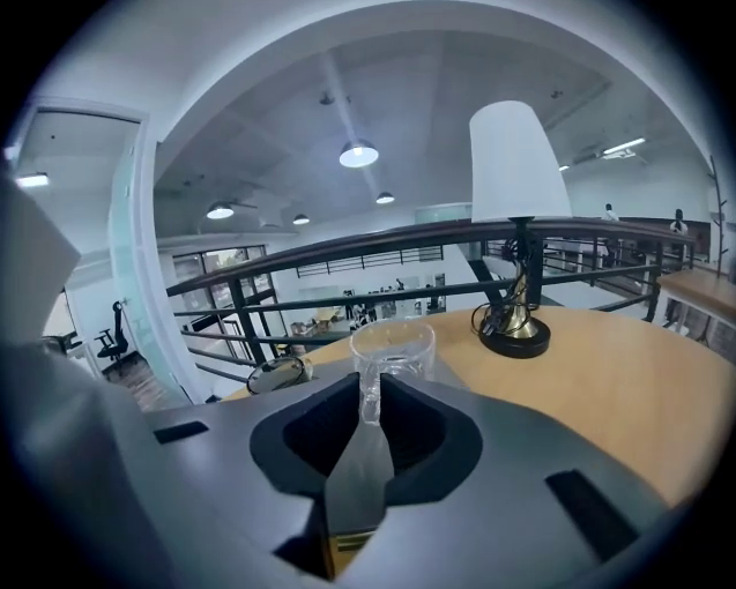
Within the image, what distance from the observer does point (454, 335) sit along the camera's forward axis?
316 millimetres

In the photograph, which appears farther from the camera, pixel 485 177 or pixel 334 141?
pixel 334 141

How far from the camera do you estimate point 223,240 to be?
3747mm

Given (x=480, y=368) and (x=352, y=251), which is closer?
(x=480, y=368)

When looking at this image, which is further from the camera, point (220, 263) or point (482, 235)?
point (220, 263)

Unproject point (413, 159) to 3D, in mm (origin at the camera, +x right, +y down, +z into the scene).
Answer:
(1157, -3468, 3764)

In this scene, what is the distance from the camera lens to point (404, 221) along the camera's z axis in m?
5.075

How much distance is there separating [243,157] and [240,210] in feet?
3.908

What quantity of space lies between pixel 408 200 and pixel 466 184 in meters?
1.783

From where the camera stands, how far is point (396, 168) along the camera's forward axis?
3.986 m

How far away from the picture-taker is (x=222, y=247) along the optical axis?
3.888 metres

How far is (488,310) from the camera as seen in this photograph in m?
0.279

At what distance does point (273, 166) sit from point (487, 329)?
4685 mm

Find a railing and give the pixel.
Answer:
(347,260)

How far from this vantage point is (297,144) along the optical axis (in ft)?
8.781

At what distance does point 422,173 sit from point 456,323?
5154 mm

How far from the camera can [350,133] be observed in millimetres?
2702

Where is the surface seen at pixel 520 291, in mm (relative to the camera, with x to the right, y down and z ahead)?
(246, -4, 230)
